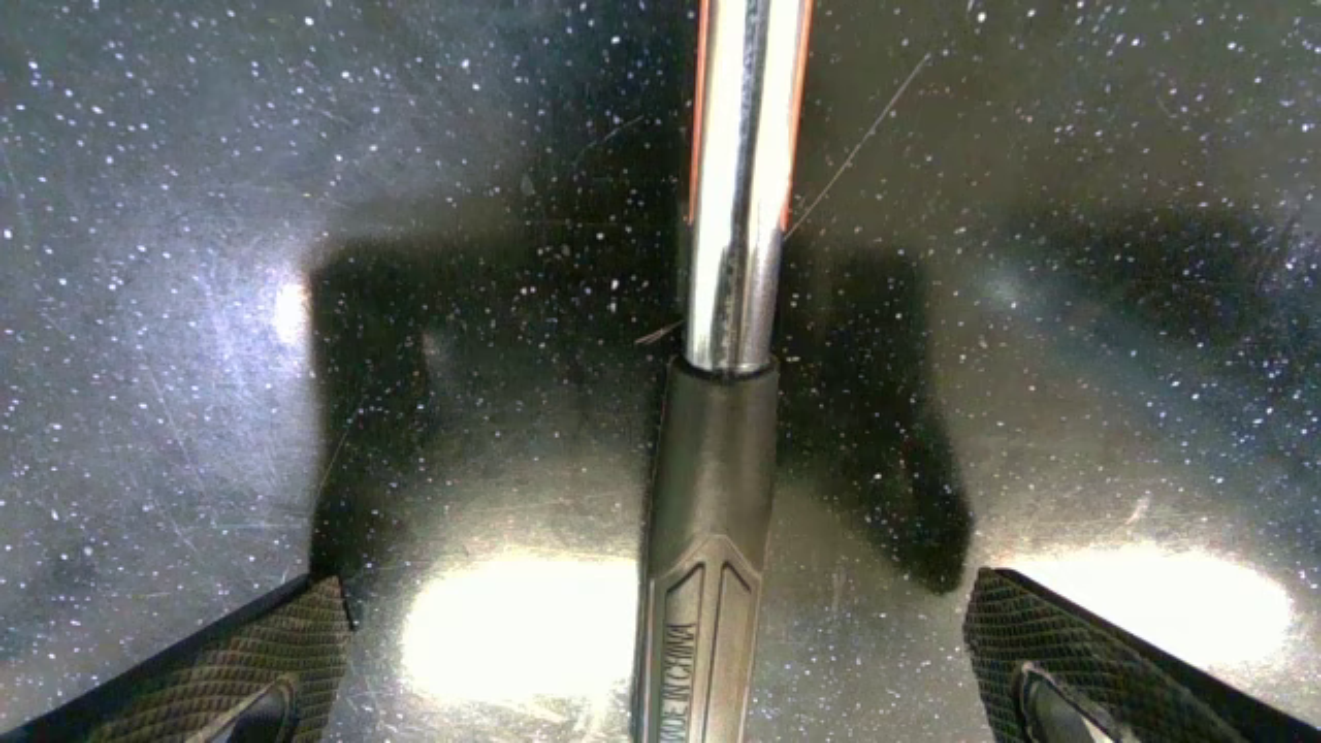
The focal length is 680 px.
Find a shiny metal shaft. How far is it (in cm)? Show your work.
Position in the image: (754, 29)
Opposite edges: (692, 180), (788, 190)
Apparent span = sqrt((788 - 692)^2 + (190 - 180)^2) = 97 px
True span ≈ 1.0 cm
Distance = focal length * true span / apparent span = 680 * 1.0 / 97 = 7.0 cm
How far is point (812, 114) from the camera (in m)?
0.074
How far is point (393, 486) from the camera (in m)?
0.090
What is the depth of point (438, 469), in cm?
9.0
